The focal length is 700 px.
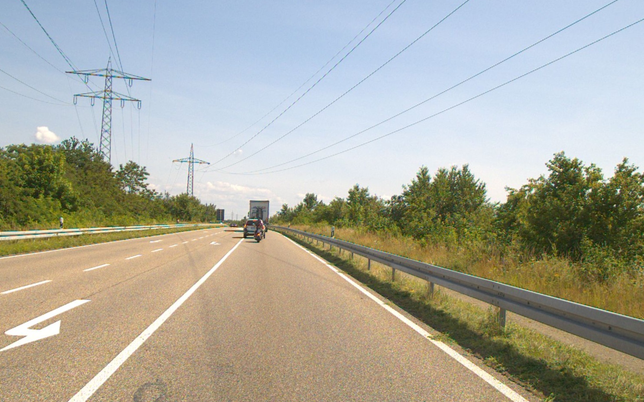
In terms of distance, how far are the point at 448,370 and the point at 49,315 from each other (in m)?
6.31

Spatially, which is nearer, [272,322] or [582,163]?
[272,322]

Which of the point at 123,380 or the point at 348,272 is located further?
the point at 348,272

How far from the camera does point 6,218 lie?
44.7m

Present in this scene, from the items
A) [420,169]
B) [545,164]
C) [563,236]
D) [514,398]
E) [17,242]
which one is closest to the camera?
[514,398]

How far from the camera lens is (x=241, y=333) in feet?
30.0

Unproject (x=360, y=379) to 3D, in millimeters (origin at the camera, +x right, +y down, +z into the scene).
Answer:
(373, 1634, 6706)

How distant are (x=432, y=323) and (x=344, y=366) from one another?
12.2 ft

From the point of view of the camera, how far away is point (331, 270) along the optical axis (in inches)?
857

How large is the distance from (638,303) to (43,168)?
47059mm

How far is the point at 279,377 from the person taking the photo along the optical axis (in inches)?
268

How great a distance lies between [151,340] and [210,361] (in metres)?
1.53

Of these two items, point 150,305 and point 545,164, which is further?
point 545,164

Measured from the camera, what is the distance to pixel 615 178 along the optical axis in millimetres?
22937

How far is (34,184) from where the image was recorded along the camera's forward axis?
167ft

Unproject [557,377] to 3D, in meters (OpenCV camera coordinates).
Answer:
(2.20, 1.58, 6.60)

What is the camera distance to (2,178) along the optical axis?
45.0 m

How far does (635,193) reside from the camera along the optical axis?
23721 mm

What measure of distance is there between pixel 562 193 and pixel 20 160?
45691 millimetres

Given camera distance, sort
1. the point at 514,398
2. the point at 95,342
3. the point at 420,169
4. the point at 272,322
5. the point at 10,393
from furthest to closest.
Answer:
the point at 420,169
the point at 272,322
the point at 95,342
the point at 514,398
the point at 10,393

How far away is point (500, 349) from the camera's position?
8236 mm

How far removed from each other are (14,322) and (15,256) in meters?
16.0

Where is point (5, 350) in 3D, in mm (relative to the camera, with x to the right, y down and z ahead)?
(-3535, 1591, 7644)
